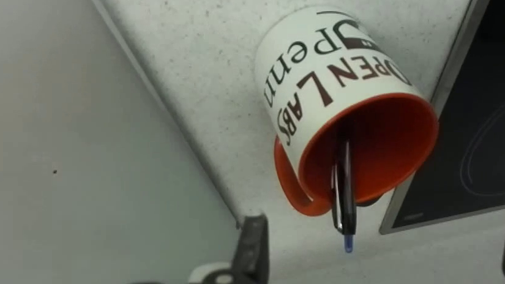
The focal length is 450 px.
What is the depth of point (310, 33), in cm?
26.2
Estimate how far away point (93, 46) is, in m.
0.238
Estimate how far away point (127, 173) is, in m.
0.307
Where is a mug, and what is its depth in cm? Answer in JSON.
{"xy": [327, 72], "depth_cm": 23.8}
